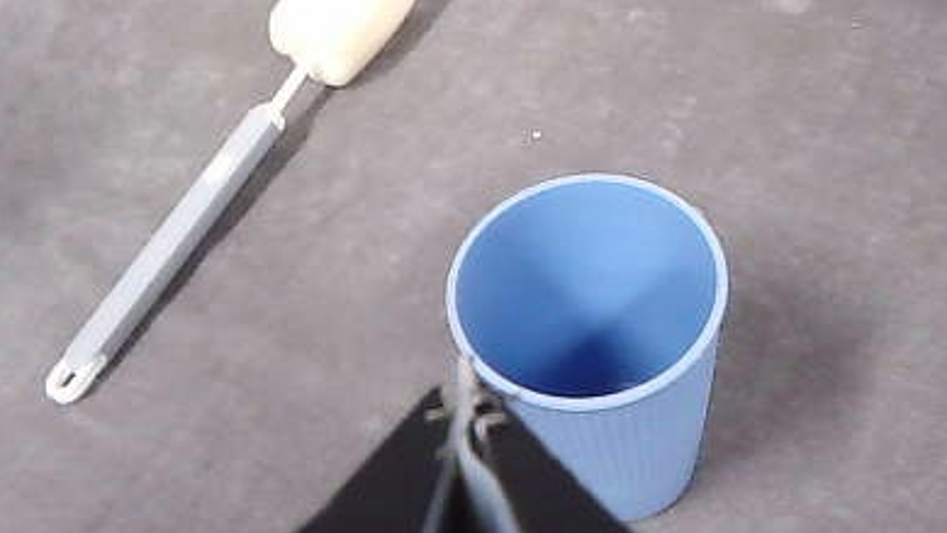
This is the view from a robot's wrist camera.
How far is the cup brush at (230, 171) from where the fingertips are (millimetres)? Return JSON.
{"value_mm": 401}
